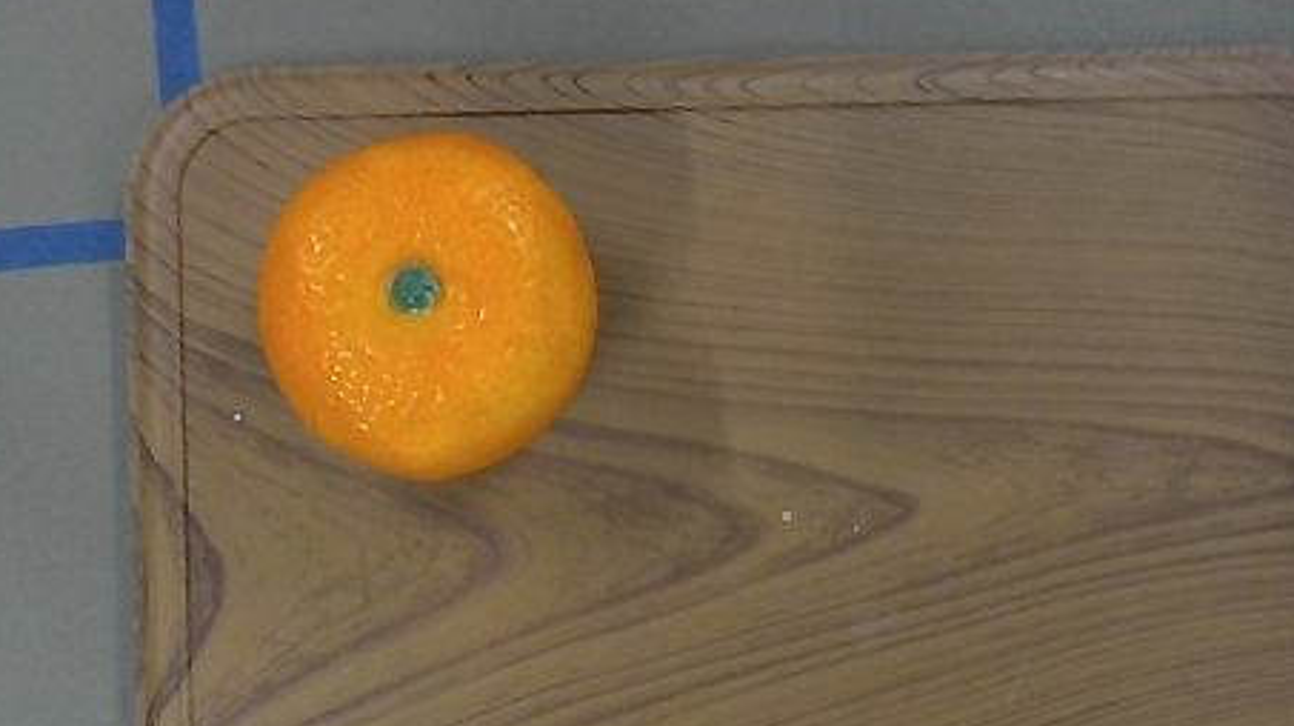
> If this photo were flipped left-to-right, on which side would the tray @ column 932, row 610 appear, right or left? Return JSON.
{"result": "left"}
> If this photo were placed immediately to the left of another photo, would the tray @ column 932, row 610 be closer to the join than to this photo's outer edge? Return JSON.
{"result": "yes"}
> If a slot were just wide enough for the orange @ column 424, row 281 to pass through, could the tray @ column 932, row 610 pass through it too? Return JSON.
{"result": "no"}
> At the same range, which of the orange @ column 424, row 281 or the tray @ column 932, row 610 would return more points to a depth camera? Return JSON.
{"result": "the tray"}
